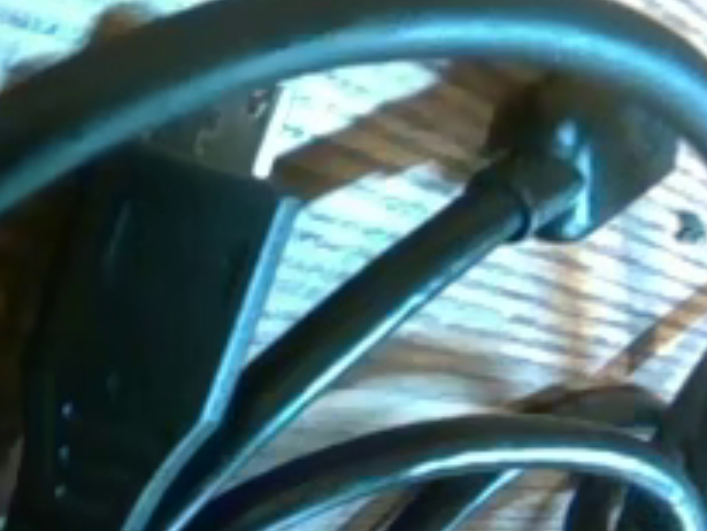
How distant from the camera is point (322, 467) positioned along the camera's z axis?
10.9cm

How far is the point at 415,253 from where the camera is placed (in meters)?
0.108

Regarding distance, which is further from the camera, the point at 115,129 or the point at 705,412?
the point at 705,412

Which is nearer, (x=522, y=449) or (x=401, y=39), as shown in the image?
(x=401, y=39)

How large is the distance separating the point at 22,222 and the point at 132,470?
0.067 feet

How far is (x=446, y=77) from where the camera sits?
107 millimetres

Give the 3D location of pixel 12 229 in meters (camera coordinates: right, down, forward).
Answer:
(-0.025, -0.003, 0.079)

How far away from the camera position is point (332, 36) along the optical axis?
7.3 centimetres

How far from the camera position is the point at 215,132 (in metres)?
0.081

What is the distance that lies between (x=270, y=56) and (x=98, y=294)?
22mm

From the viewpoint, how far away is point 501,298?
13.5 centimetres

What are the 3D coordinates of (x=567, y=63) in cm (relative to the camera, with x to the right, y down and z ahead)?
(1.5, -1.5, 9.0)

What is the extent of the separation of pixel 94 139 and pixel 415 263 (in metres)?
0.046

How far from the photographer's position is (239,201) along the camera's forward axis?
0.078 metres

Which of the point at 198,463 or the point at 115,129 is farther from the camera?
the point at 198,463

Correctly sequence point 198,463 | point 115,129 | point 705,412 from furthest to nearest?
point 705,412
point 198,463
point 115,129

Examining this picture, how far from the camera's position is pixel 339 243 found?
0.109 meters

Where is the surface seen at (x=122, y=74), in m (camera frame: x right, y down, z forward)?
(-0.014, -0.012, 0.066)

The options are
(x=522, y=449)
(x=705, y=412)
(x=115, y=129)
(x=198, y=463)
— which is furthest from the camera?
(x=705, y=412)

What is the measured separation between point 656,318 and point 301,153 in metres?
0.081

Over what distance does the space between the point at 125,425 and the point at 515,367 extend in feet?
0.234

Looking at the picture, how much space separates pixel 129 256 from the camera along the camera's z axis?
0.078 meters
